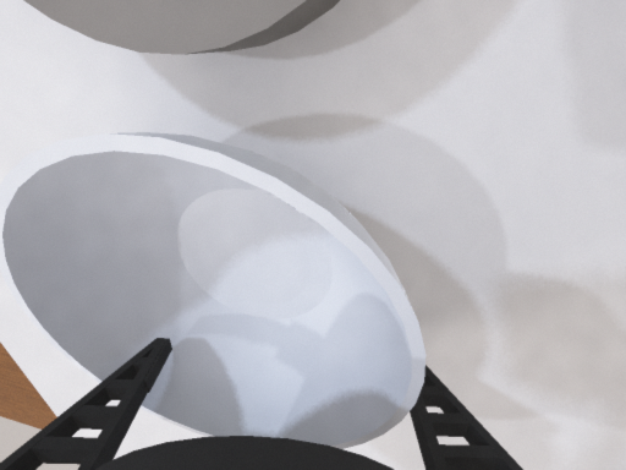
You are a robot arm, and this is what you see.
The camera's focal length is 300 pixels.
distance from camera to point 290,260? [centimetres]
around 11.1 cm
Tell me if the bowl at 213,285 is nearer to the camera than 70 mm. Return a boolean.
false
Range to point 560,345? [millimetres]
around 113 mm
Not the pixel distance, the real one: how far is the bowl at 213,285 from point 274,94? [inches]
around 3.2 in
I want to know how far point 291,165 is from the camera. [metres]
around 0.095 m
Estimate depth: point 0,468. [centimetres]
around 7.7 cm
